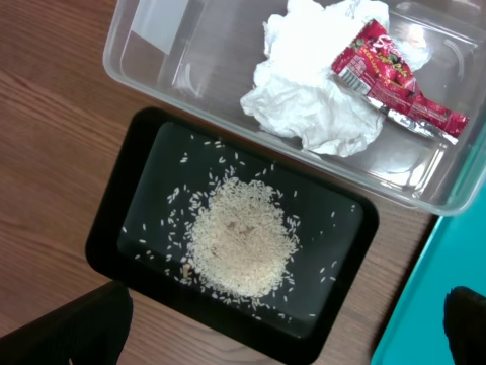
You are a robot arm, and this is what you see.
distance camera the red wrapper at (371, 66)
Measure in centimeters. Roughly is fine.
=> 31
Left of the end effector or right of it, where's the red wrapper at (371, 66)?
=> right
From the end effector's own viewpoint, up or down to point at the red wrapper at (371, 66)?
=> up
